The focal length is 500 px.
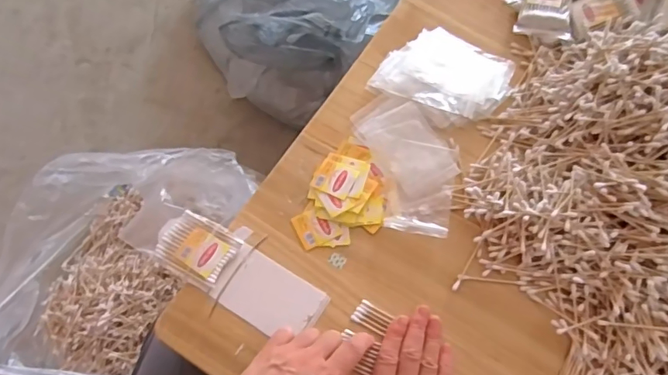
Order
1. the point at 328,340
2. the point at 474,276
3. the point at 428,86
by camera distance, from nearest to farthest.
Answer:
1. the point at 328,340
2. the point at 474,276
3. the point at 428,86

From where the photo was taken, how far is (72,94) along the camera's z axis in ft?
3.87

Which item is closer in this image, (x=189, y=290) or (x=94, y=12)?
(x=189, y=290)

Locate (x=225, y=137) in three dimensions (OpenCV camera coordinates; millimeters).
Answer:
(-245, -113, 1138)

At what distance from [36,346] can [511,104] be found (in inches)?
33.47

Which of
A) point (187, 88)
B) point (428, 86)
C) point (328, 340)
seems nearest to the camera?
point (328, 340)

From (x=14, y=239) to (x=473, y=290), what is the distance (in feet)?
2.50

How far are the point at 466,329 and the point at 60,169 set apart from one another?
72.2cm

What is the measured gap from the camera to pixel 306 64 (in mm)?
1015

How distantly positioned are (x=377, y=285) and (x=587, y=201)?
22.0cm

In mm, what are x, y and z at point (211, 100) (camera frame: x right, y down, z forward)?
(-286, -205, 1180)

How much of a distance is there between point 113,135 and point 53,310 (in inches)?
16.48

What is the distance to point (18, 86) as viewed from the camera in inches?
50.51

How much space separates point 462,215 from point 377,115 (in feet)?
0.47

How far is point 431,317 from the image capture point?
476 millimetres

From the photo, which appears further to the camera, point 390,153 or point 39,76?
point 39,76

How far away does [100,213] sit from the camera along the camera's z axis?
39.10 inches

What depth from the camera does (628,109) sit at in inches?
20.03

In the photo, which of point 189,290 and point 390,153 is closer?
point 189,290

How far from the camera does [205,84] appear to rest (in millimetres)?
1190

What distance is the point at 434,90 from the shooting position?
0.56 m

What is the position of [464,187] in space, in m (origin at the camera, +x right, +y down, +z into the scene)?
(0.139, 0.000, 0.535)

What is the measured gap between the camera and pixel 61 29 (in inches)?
49.63
